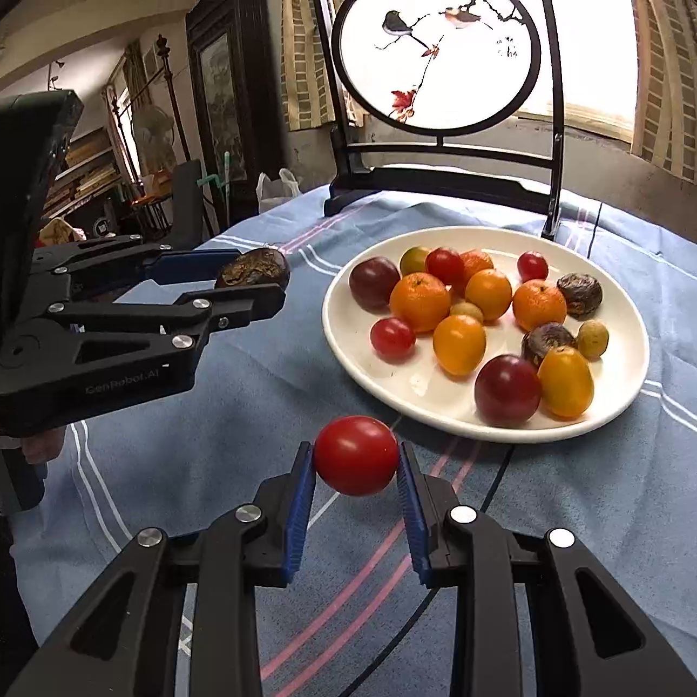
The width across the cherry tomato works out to 1.2 inches.
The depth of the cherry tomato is 4.2 inches.
